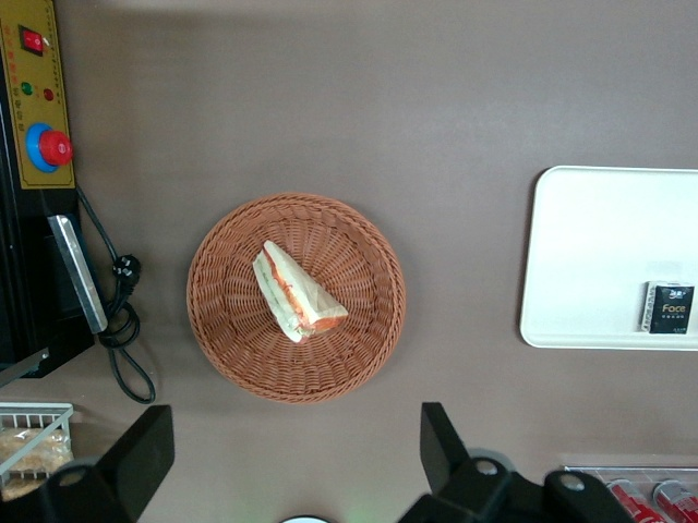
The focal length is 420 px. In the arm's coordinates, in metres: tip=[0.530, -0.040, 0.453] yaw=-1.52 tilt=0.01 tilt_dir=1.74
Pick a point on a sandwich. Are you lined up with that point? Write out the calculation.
Sandwich: pixel (303, 307)
Spot straight below the gripper: (344, 252)
Gap right in the picture ≈ -0.049 m
Gap up in the picture ≈ -0.054 m
Picture right, in the arm's axes = (cos(yaw), sin(yaw)) = (cos(-1.52), sin(-1.52)) = (0.051, -0.999)
Picture up, in the arm's axes = (-sin(yaw), cos(yaw)) = (0.999, 0.051)
Move = gap right · picture right + gap up · picture up = -0.049 · (0.051, -0.999) + (-0.054) · (0.999, 0.051) = (-0.056, 0.046) m
Target = tip + move = (0.530, -0.040) + (-0.056, 0.046) = (0.474, 0.006) m
Distance to move = √((-0.056)² + 0.046²) = 0.072 m
Lined up (within 0.02 m)? 0.072 ≥ 0.02, so no
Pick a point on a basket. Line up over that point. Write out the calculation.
Basket: pixel (335, 244)
Spot straight below the gripper: (344, 252)
Gap right in the picture ≈ -0.013 m
Gap up in the picture ≈ 0.011 m
Picture right, in the arm's axes = (cos(yaw), sin(yaw)) = (cos(-1.52), sin(-1.52)) = (0.051, -0.999)
Picture up, in the arm's axes = (-sin(yaw), cos(yaw)) = (0.999, 0.051)
Move = gap right · picture right + gap up · picture up = -0.013 · (0.051, -0.999) + 0.011 · (0.999, 0.051) = (0.010, 0.014) m
Target = tip + move = (0.530, -0.040) + (0.010, 0.014) = (0.540, -0.026) m
Distance to move = √(0.010² + 0.014²) = 0.017 m
Lined up already (within 0.02 m)? 0.017 < 0.02, so yes
